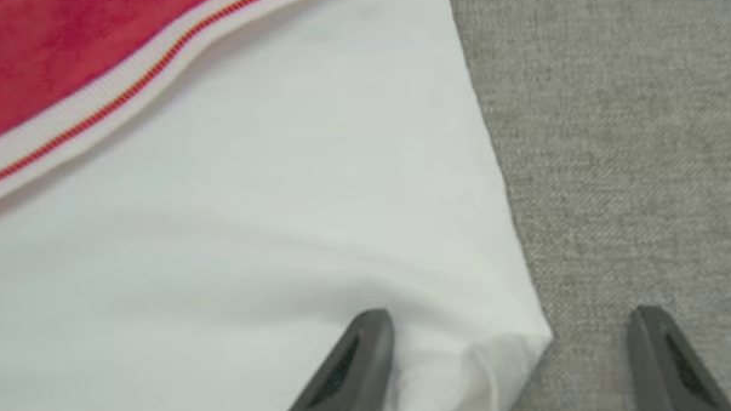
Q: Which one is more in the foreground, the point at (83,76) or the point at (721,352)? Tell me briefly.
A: Looks like the point at (721,352).
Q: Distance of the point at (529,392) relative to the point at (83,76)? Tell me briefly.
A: Looks like 115 mm.
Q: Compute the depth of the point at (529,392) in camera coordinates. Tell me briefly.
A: Approximately 89 mm.
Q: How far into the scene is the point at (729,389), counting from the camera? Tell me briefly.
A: It's 80 mm away.
